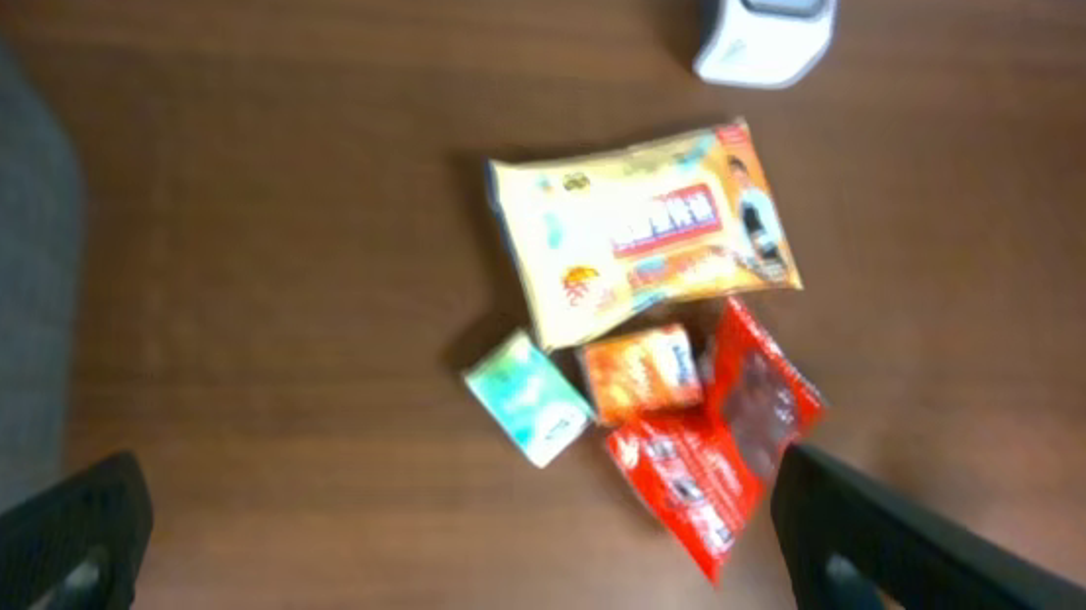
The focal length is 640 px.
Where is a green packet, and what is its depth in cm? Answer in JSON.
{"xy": [536, 405], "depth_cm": 41.9}
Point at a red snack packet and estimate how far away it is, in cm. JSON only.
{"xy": [696, 456], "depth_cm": 40.4}
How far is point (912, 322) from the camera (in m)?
0.51
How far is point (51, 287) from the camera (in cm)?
36.8
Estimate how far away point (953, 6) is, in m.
0.59
